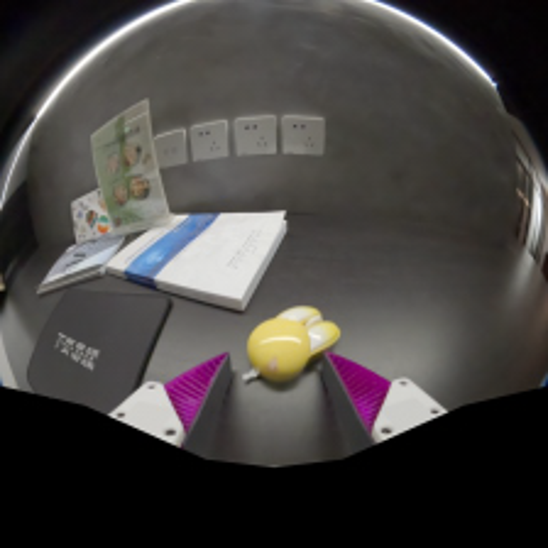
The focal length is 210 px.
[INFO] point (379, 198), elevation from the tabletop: 5.7 centimeters.
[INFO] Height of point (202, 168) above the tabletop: 12.6 centimeters.
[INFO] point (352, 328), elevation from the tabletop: 0.0 centimeters.
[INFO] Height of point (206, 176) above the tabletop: 10.4 centimeters.
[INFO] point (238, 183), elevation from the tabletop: 8.2 centimeters.
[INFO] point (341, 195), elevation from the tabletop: 5.3 centimeters.
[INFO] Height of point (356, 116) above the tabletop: 24.7 centimeters.
